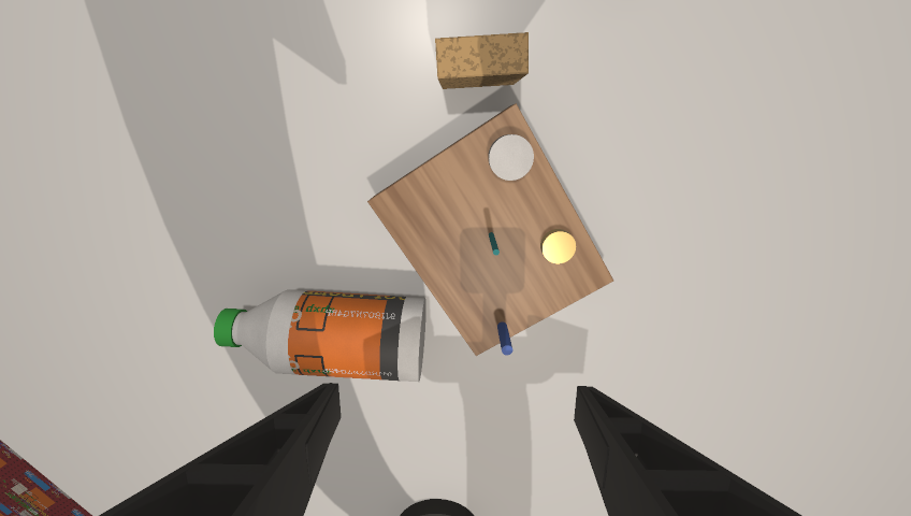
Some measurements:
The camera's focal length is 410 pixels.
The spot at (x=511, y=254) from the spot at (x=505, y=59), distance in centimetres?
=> 13.3
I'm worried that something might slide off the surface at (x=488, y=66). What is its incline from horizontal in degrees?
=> 0
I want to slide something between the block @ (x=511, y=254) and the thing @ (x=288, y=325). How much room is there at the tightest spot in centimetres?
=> 0.8
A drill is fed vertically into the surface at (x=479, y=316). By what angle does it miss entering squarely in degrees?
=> 0
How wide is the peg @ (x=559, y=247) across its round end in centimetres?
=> 2.4
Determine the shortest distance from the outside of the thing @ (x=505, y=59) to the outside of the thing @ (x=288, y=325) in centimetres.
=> 15.5
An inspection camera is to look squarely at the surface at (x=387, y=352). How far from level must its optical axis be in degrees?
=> 79
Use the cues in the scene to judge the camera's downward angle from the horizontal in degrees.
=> 72
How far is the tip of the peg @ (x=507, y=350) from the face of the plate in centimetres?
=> 3.6
